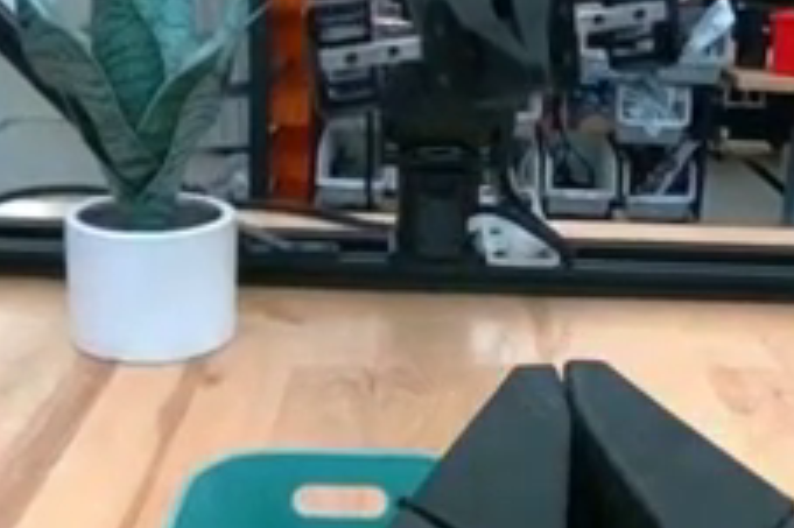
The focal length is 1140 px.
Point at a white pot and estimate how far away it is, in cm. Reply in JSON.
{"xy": [148, 277], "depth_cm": 61.8}
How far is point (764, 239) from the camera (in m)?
0.86
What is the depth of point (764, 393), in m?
0.62
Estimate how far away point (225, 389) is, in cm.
59.9
